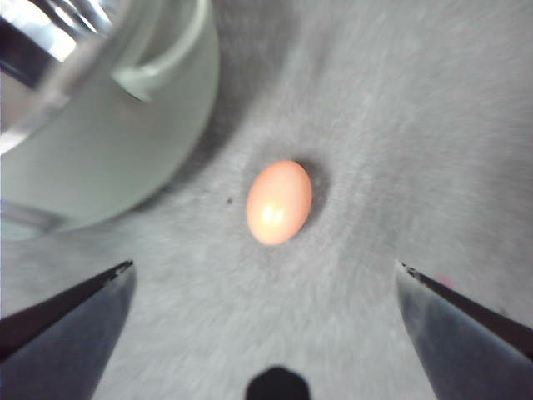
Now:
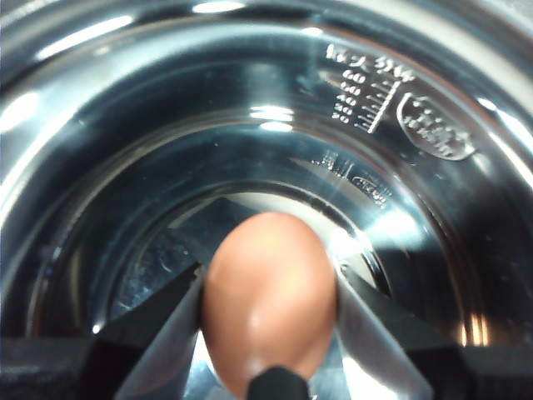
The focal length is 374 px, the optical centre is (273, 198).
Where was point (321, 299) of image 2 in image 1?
moved
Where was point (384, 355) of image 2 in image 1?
on the gripper
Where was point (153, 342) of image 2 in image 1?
on the gripper
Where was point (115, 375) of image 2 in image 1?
on the gripper
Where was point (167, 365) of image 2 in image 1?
on the gripper
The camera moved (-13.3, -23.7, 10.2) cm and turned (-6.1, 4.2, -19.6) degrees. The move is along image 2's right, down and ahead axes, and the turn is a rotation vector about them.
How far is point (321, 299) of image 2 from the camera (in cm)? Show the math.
Match in image 1: it moved, so can't triangulate
Depth ~ 10.7 cm
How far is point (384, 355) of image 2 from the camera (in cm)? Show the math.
Match in image 1: it moves with the camera, so can't triangulate
Depth ~ 8.8 cm
